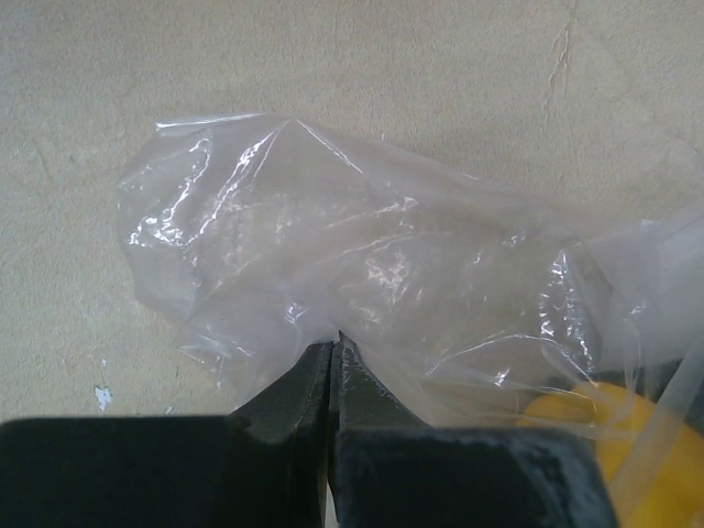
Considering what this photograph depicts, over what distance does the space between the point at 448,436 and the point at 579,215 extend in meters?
0.174

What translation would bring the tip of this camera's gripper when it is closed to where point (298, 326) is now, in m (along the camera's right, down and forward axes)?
(-0.014, -0.003, 0.011)

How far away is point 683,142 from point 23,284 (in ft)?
0.880

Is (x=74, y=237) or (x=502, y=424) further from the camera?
(x=74, y=237)

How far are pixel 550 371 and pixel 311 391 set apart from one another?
0.127 meters

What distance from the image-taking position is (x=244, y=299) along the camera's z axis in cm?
15.7

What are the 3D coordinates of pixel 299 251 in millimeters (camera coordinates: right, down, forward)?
(-22, -6, 160)

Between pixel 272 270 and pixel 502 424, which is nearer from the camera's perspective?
pixel 502 424

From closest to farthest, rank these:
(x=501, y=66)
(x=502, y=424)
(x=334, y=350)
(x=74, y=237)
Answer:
1. (x=502, y=424)
2. (x=334, y=350)
3. (x=74, y=237)
4. (x=501, y=66)

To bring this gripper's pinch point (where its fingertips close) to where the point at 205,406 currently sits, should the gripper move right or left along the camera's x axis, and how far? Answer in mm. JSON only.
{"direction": "left", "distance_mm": 48}

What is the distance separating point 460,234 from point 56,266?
14.7cm

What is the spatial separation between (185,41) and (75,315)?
4.06 inches

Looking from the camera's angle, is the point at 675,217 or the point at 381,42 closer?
the point at 381,42

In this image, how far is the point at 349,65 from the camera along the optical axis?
0.160 m

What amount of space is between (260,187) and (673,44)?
0.187 metres

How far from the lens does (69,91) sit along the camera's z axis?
0.144 m

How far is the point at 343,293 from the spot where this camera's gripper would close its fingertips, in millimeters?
22

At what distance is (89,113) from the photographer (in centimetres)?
14.5

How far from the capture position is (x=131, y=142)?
5.81 inches

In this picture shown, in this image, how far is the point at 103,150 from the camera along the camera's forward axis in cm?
14.6

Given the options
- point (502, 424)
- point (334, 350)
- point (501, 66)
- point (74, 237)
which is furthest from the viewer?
point (501, 66)

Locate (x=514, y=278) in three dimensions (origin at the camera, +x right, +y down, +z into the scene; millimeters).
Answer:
(65, 5, 177)

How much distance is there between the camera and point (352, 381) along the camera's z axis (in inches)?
3.81

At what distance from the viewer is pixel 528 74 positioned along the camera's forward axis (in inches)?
6.79

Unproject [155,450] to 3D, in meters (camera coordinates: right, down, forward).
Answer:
(-0.015, 0.013, 0.031)

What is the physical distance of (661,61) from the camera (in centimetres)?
18.3

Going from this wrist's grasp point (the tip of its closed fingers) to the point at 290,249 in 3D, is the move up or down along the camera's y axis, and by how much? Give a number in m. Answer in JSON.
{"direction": "up", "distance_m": 0.032}
